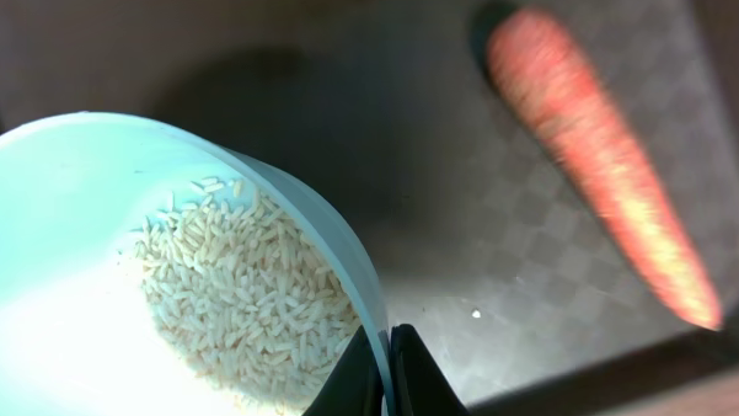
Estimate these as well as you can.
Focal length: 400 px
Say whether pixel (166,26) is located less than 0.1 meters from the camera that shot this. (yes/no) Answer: No.
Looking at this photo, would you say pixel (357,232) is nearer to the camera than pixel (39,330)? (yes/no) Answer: No.
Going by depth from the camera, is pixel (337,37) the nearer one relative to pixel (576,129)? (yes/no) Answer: No.
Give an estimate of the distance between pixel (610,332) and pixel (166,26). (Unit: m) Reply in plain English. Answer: approx 0.215 meters
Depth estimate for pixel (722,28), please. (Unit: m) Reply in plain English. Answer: 0.145 meters from the camera.
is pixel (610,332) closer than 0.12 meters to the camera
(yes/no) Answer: No.
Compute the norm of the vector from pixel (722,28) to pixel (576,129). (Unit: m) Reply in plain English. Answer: roughly 0.079 meters
